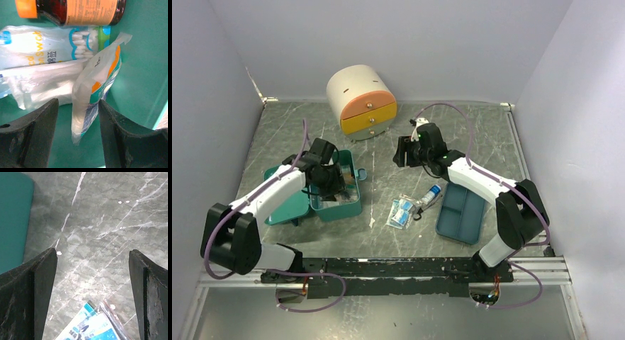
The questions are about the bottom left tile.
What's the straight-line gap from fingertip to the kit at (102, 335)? 17.4 cm
